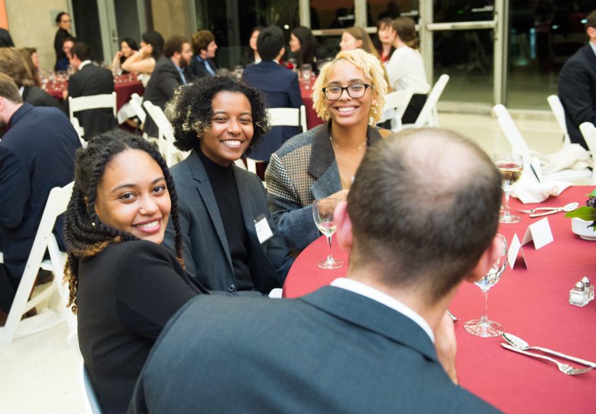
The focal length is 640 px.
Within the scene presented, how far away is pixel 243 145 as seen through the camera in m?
2.60

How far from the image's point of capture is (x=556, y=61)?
960cm

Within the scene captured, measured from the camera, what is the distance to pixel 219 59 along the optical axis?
12.9m

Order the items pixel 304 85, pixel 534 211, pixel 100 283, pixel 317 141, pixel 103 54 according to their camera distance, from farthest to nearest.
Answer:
pixel 103 54 → pixel 304 85 → pixel 317 141 → pixel 534 211 → pixel 100 283

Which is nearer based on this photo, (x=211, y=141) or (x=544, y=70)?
(x=211, y=141)

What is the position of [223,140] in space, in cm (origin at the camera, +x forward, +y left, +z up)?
(253, 30, 26)

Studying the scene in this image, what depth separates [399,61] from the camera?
6.38m

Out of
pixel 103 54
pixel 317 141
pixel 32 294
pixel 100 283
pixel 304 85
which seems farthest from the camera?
pixel 103 54

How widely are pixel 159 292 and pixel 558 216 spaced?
1564 mm

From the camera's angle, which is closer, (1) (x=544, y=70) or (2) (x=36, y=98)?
(2) (x=36, y=98)

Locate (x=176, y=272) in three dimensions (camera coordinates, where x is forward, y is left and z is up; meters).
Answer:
(1.50, 0.29, -0.15)

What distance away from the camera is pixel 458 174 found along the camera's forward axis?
808 millimetres

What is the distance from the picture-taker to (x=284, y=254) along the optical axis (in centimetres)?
267

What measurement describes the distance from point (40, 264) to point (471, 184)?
2820 mm

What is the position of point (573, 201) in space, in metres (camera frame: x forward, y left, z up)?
(2.46, -1.06, 0.02)

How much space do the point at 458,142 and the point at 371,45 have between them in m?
6.36

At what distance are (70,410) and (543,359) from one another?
211 centimetres

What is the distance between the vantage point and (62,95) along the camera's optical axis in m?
7.35

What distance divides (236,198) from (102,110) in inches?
174

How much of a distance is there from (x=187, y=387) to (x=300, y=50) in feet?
25.3

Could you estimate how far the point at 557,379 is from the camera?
1284 millimetres

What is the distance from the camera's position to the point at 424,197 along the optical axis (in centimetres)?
80

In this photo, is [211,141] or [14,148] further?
[14,148]
